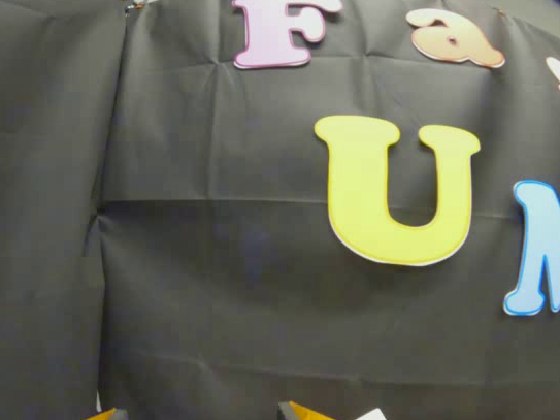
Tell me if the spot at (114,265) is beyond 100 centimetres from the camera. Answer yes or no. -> No
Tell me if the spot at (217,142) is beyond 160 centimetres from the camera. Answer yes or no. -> No
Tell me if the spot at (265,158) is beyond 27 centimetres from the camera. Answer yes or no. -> Yes
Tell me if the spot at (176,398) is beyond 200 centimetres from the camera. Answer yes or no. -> No
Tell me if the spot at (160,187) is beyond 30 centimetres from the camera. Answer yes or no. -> Yes
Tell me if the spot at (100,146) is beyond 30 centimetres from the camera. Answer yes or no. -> Yes
